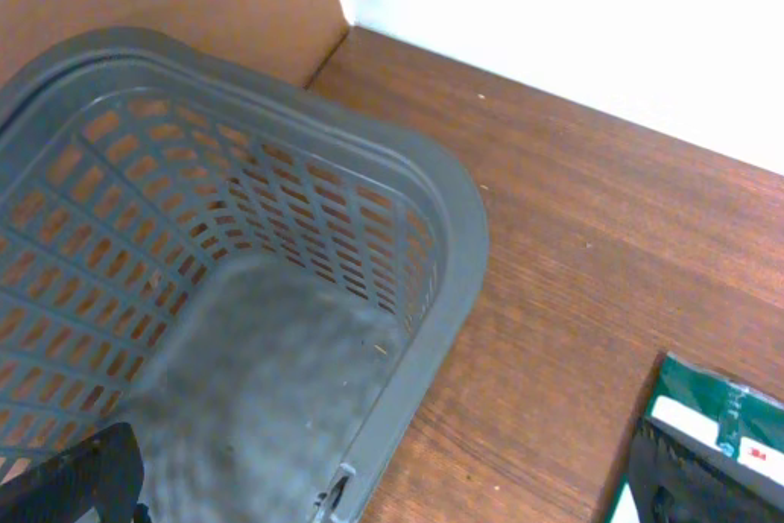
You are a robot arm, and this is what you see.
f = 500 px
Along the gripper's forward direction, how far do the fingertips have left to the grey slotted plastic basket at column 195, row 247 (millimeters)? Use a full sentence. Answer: The grey slotted plastic basket at column 195, row 247 lies ahead of the gripper tips, along the gripper axis, by 369 millimeters.
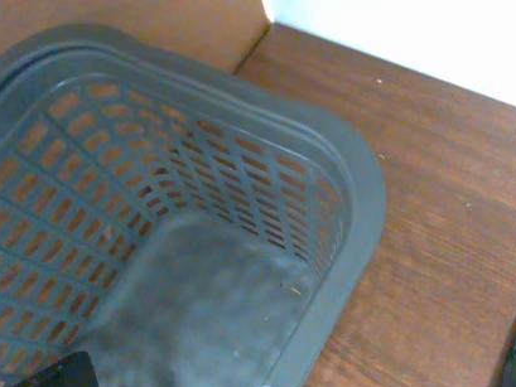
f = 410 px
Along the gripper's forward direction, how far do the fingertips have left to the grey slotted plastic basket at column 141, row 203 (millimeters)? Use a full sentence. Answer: The grey slotted plastic basket at column 141, row 203 lies ahead of the gripper tips, along the gripper axis, by 369 millimeters.
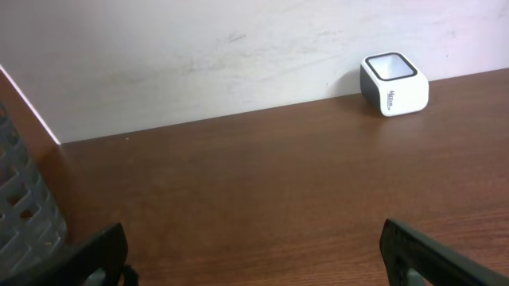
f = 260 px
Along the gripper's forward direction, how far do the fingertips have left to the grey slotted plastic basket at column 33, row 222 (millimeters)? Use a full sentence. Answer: The grey slotted plastic basket at column 33, row 222 lies ahead of the gripper tips, along the gripper axis, by 131 millimeters.
